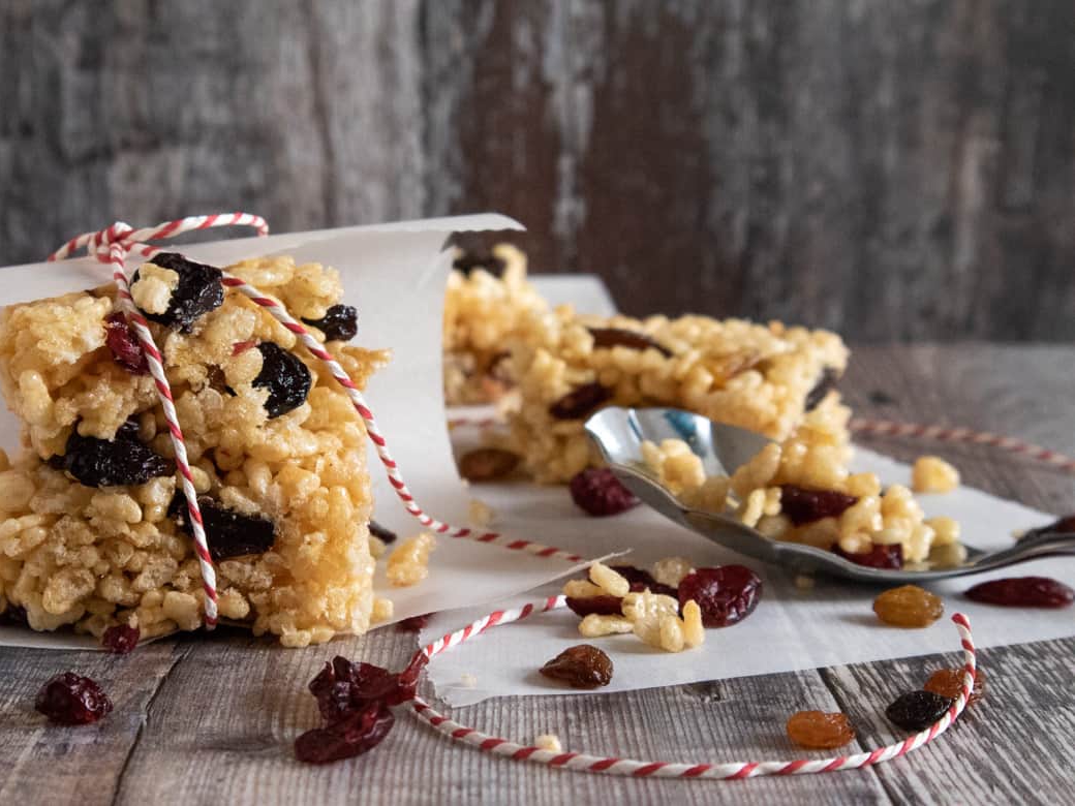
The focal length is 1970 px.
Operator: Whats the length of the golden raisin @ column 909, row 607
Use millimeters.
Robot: 12 mm.
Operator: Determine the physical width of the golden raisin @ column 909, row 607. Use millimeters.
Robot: 7 mm.
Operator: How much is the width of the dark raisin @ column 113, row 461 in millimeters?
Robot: 11 mm.
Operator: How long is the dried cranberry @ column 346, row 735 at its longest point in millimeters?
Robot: 16 mm.
